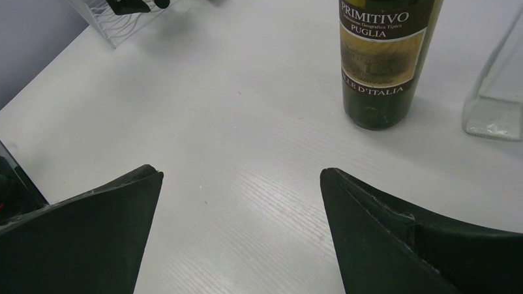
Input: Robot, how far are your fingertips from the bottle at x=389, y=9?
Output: 152 millimetres
